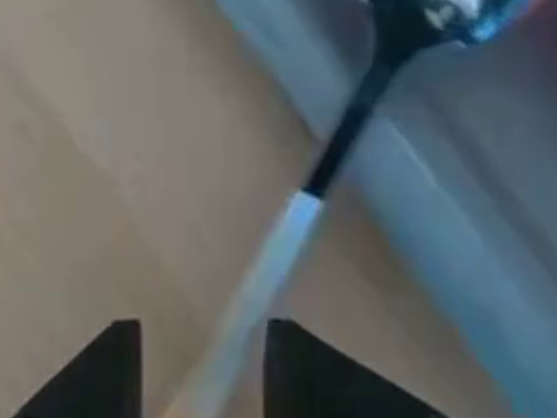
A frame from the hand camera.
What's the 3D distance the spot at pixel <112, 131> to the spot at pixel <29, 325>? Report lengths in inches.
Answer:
1.6 inches
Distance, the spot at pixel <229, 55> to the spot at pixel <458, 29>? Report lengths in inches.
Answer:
1.6 inches
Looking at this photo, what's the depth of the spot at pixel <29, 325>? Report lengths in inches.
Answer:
5.2 inches
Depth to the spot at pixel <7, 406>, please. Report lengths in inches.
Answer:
5.2 inches
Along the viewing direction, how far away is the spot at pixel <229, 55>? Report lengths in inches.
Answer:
5.2 inches
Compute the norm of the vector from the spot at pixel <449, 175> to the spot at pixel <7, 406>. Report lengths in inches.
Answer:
3.6 inches
